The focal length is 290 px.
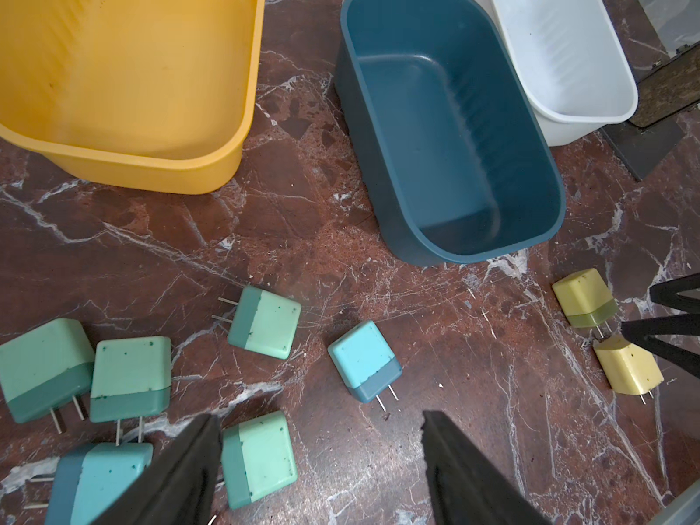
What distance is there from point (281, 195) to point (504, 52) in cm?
24.9

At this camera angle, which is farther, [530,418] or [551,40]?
[551,40]

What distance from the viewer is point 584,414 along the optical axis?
0.314m

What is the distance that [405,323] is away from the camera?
27.4cm

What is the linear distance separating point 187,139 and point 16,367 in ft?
0.615

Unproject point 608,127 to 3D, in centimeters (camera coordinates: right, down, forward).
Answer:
(34.1, -16.9, 43.1)

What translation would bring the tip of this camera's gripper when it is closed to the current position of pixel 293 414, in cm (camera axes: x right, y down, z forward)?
(-3.5, 6.0, 13.1)

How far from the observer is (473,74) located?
12.79 inches

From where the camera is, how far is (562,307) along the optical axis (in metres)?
0.333

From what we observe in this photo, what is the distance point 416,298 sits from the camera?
28.3 cm

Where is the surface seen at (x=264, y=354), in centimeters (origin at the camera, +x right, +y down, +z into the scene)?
(-6.2, 6.2, 20.7)

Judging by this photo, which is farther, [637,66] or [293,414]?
[637,66]

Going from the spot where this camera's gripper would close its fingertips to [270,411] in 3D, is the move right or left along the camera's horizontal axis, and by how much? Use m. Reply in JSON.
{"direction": "left", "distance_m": 0.052}

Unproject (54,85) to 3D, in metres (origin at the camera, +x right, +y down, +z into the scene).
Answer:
(-0.229, -0.128, 0.203)

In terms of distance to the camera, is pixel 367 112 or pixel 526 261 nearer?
pixel 367 112

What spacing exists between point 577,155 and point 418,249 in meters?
0.310

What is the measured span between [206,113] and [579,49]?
44.6 cm

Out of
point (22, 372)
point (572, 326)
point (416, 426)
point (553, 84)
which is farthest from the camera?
point (553, 84)

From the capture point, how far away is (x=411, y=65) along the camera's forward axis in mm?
340

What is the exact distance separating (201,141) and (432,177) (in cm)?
22.5

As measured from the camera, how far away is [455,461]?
75mm

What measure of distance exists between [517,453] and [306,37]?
431 mm

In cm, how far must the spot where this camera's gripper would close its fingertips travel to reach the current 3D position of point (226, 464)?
13.2

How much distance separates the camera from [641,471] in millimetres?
321

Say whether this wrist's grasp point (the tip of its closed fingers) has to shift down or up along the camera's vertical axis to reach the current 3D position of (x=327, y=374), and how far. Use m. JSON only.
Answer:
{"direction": "down", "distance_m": 0.036}

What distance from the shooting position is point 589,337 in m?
0.340

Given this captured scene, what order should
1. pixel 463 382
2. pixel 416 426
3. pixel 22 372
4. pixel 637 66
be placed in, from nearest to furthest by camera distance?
1. pixel 22 372
2. pixel 416 426
3. pixel 463 382
4. pixel 637 66
